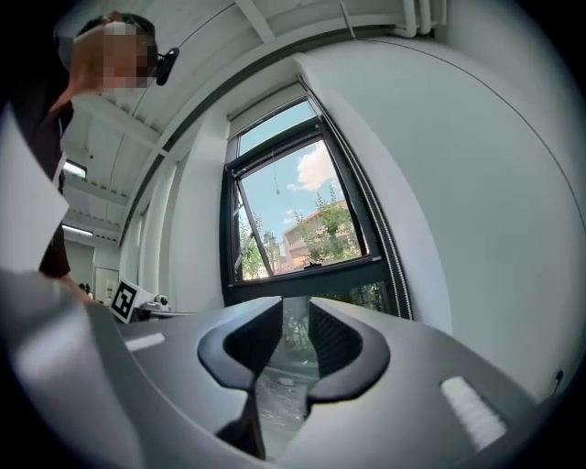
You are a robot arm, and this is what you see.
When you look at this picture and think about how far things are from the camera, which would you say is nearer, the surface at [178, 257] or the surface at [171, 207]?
The surface at [178, 257]

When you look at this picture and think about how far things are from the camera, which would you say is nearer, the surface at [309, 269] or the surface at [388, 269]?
The surface at [388, 269]

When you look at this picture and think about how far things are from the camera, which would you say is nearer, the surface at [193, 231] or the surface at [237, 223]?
The surface at [193, 231]

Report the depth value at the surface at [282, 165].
0.879 metres

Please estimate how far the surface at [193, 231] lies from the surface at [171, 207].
0.833 metres

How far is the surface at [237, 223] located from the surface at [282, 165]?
0.492 metres

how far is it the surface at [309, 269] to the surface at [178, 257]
0.530 metres

